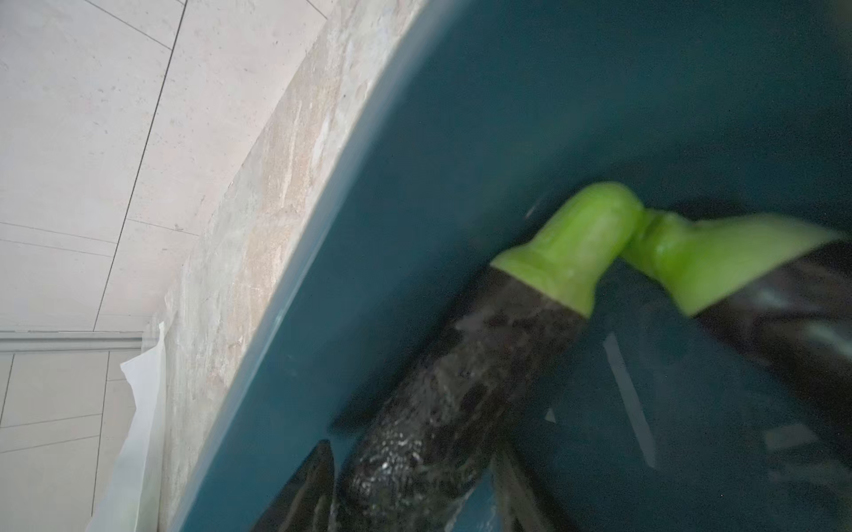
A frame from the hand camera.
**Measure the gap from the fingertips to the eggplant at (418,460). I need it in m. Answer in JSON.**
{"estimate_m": 0.028}

